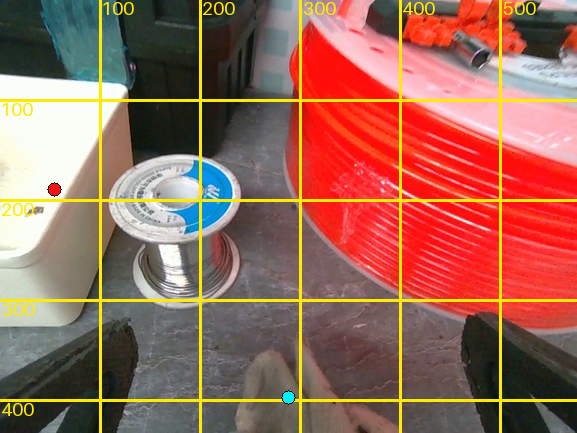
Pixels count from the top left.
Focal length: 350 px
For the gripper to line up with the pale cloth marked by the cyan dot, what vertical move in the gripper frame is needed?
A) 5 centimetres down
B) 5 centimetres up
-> A) 5 centimetres down
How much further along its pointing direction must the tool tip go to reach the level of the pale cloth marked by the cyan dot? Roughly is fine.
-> 2 centimetres
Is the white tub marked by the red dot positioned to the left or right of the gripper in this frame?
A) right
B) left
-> B) left
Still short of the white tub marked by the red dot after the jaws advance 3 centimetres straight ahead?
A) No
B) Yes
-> B) Yes
